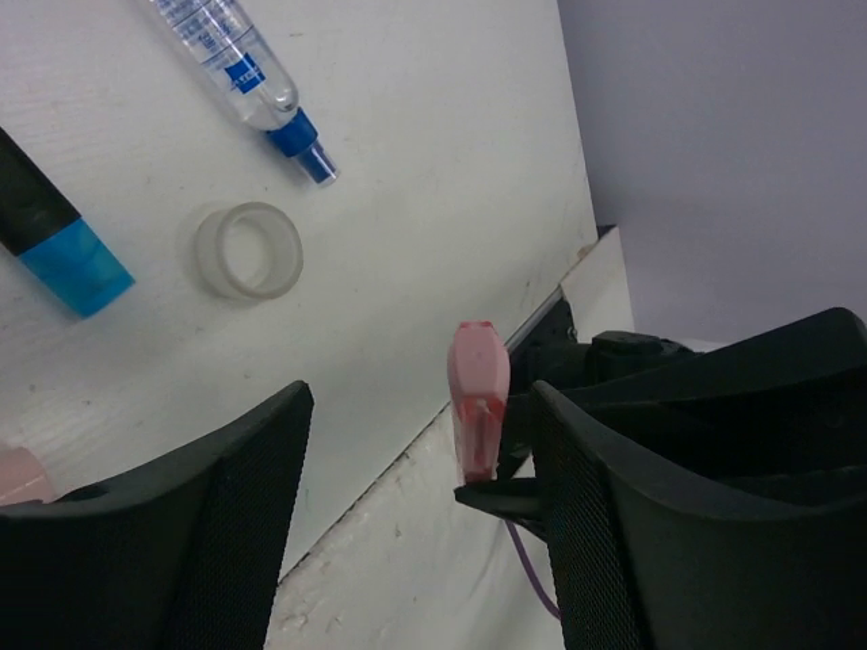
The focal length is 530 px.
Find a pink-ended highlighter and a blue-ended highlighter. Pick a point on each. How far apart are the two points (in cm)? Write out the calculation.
Pink-ended highlighter: pixel (480, 369), depth ≈ 12.9 cm
Blue-ended highlighter: pixel (44, 230), depth ≈ 19.2 cm
Offset across the image ≈ 16.3 cm
Depth offset = 19.2 - 12.9 = 6.3 cm
Straight-line distance = √(offset across the image² + depth offset²) = √(16.3² + 6.3²) = 17.5 cm
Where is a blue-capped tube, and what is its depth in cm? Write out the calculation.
Position in the image: (218, 33)
Edge pixels: (229, 99), (278, 61)
Apparent span = √((278 - 229)² + (99 - 61)²) = 62 px
Real span ≈ 3.0 cm
Depth = focal length × real span / apparent span = 530 × 3.0 / 62 = 25.6 cm
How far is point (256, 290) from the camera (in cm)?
27.3
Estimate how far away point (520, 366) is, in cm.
49.6
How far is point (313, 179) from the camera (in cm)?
29.5
